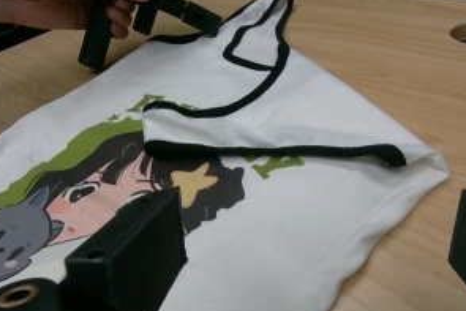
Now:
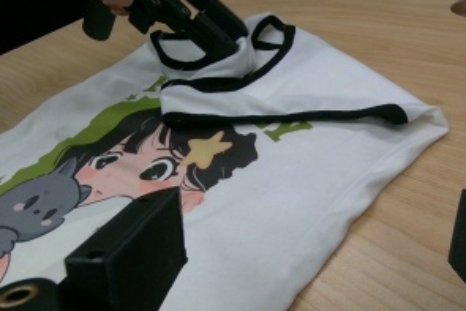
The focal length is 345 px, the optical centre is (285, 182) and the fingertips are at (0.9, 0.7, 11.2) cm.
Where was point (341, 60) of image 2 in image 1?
[336, 88]
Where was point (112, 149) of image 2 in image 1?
[89, 178]
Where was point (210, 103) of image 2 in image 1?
[196, 131]
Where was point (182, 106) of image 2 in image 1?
[166, 133]
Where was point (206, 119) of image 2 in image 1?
[191, 148]
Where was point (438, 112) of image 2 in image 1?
[438, 157]
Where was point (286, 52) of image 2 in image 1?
[278, 76]
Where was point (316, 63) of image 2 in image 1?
[309, 90]
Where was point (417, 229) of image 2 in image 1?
[413, 292]
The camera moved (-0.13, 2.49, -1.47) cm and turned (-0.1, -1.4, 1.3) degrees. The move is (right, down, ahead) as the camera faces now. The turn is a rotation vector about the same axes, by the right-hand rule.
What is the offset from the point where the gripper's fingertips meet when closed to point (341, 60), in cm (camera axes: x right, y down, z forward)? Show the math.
In image 1: (336, 88)
Lens distortion: small
Without the rotation = (336, 88) rotated by (0.1, 1.4, -1.3) degrees = (343, 86)
Parallax in y = 86 - 60 = 26 px
Pixels from centre = 86 - 182 = -96 px
Depth = (focal length * move down - pixels from centre * move ahead) / parallax = (345 * 2.49 - (-96) * (-1.47)) / 26 = (859.05 - 141.12) / 26 = 717.93 / 26 = 27.6 cm
Right of the camera = (x - centre x) * depth / focal length = (341 - 285) * 27.6 / 345 = 4.5 cm
Down from the camera = (y - centre y) * depth / focal length = (60 - 182) * 27.6 / 345 = -9.8 cm
Offset = (right, down, depth) - fingertips = (4.5, -9.8, 27.6) - (0.9, 0.7, 11.2) = (3.6, -10.5, 16.4) cm
Between the fingers? no
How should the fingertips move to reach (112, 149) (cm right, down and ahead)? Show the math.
In image 1: (89, 178)
Lens distortion: small
Without the rotation = (89, 178) rotated by (0.1, 1.4, -1.3) degrees = (100, 182)
Parallax in y = 182 - 149 = 33 px
Pixels from centre = 182 - 182 = 0 px
Depth = (focal length * move down - pixels from centre * move ahead) / parallax = (345 * 2.49 - 0 * (-1.47)) / 33 = (859.05 - 0) / 33 = 859.05 / 33 = 26.0 cm
Right of the camera = (x - centre x) * depth / focal length = (112 - 285) * 26.0 / 345 = -13.0 cm
Down from the camera = (y - centre y) * depth / focal length = (149 - 182) * 26.0 / 345 = -2.5 cm
Offset = (right, down, depth) - fingertips = (-13.0, -2.5, 26.0) - (0.9, 0.7, 11.2) = (-13.9, -3.2, 14.8) cm
Between the fingers? no
